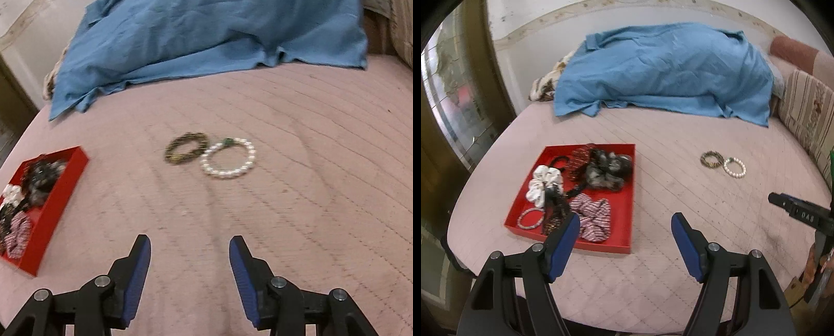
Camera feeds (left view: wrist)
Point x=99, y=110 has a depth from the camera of 502 millimeters.
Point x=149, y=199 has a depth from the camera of 257 millimeters.
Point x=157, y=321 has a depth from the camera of 152 millimeters.
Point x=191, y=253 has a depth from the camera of 195 millimeters.
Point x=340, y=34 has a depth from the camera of 356 millimeters.
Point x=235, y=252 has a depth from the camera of 103 millimeters.
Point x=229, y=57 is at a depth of 465 millimeters.
